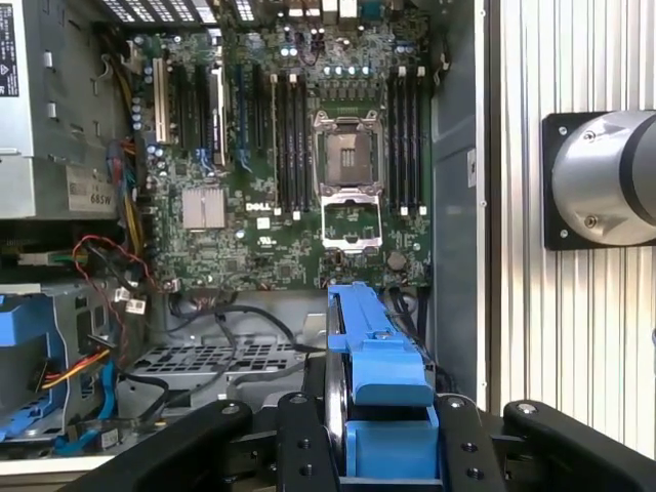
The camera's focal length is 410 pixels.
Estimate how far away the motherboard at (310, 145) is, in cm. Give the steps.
Actual size ≈ 31.8 cm
Edges: (137, 145), (429, 145)
Apparent size = 429 - 137 = 292 px
Distance from the camera = focal length · actual size / apparent size = 410 · 31.8 / 292 = 44.7 cm
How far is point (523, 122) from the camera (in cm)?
47.9
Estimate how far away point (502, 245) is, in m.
0.306
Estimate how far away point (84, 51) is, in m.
0.363
